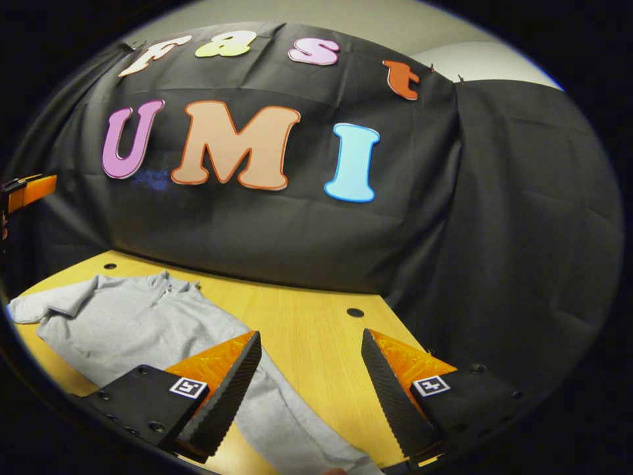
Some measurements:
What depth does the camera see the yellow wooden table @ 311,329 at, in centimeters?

Roughly 47.6 centimeters from the viewpoint.

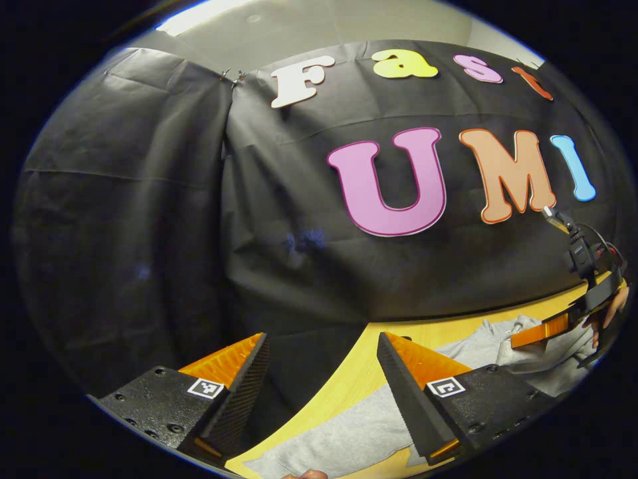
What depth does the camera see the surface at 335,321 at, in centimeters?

Roughly 65.7 centimeters from the viewpoint.

